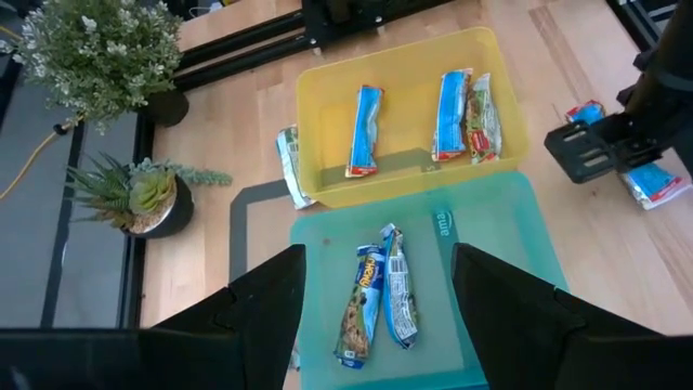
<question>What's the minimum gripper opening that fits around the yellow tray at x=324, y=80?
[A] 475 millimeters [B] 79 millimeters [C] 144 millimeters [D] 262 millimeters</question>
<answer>[D] 262 millimeters</answer>
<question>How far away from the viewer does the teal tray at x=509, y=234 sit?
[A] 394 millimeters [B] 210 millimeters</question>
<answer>[A] 394 millimeters</answer>
